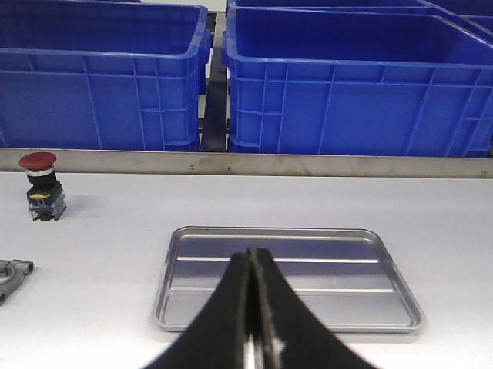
Measured from the fingertips, the grey metal tray at pixel (341, 270) is 306 mm away.
